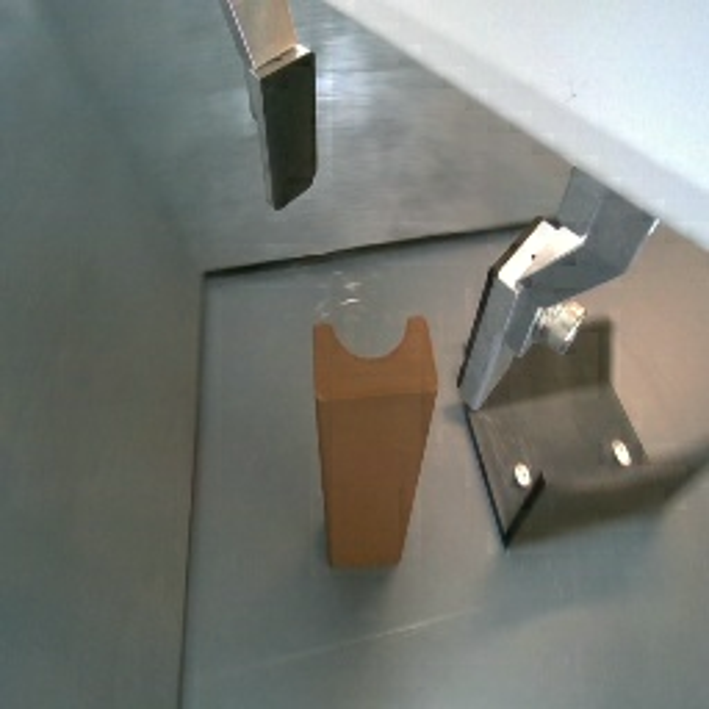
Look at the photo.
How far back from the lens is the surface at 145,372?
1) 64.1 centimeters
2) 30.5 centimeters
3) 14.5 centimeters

2

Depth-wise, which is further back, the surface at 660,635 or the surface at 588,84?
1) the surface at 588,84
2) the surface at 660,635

2

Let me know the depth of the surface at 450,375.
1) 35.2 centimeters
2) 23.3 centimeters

1

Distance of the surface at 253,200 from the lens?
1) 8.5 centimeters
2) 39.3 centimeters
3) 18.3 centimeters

2

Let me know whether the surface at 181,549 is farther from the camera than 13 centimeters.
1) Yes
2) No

1

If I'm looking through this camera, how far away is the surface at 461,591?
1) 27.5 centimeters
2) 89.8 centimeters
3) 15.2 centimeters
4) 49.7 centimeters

1

